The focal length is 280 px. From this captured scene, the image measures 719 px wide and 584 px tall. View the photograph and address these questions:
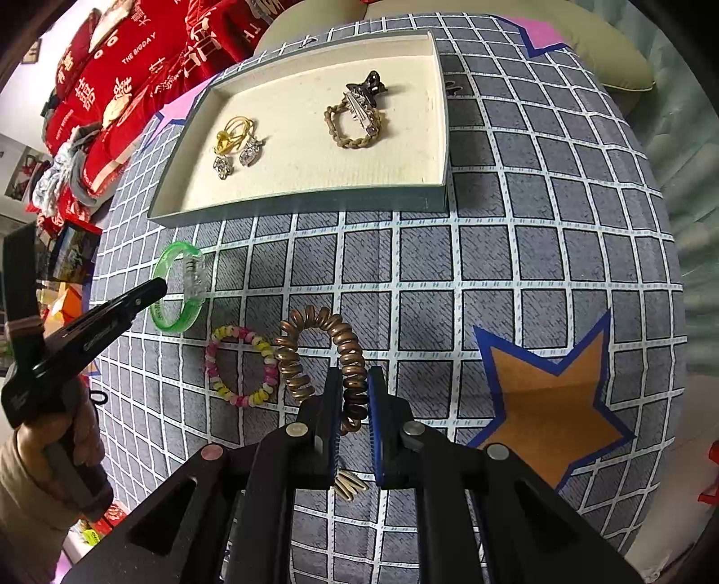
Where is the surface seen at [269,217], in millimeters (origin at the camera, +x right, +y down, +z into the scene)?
(-68, -73, 212)

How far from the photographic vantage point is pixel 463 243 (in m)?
0.165

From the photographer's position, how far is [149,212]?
0.741ft

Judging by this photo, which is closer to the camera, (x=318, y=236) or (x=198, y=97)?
(x=318, y=236)

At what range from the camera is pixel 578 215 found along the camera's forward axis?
14.1cm

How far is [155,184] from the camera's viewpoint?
293 mm

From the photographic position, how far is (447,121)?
0.142 m

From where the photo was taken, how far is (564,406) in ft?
0.428

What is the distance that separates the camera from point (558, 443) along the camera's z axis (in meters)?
0.127

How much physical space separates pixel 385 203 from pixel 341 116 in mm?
111

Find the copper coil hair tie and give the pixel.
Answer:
[314, 354]

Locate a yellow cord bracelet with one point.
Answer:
(234, 133)

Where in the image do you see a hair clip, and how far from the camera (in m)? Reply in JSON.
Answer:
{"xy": [366, 96], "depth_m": 0.185}

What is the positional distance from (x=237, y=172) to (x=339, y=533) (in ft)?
1.081

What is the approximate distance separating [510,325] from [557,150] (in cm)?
15.3

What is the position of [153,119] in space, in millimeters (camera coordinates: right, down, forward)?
(-418, -394, 364)

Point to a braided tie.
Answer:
(354,130)

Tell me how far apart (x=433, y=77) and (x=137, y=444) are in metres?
0.529

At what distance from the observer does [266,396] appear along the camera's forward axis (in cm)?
18.5

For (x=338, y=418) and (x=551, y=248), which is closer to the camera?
(x=338, y=418)

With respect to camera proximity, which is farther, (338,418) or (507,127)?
(507,127)
